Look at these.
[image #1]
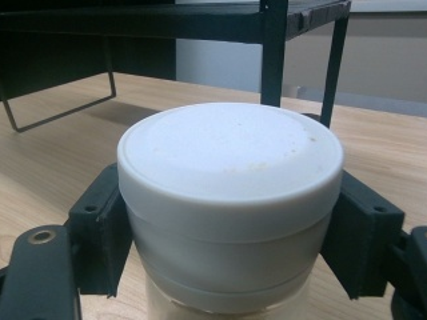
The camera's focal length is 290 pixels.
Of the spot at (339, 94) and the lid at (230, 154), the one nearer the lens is the lid at (230, 154).
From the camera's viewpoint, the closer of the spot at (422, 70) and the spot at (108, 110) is the spot at (108, 110).
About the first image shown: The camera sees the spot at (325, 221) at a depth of sixty-eight millimetres.
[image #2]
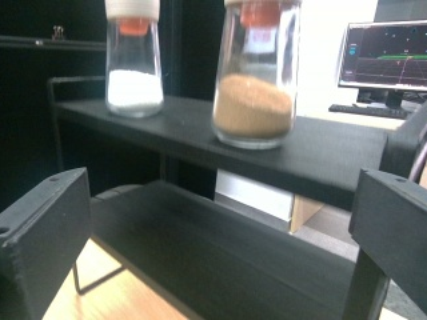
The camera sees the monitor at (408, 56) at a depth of one thousand five hundred eight millimetres.
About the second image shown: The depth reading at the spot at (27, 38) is one thousand one hundred thirty-two millimetres.
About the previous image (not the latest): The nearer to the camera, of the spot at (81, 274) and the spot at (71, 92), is the spot at (81, 274).
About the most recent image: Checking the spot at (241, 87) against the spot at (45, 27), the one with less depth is the spot at (241, 87).
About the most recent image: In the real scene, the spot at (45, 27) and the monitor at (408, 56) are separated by one thousand seven hundred twenty-one millimetres, point to point.
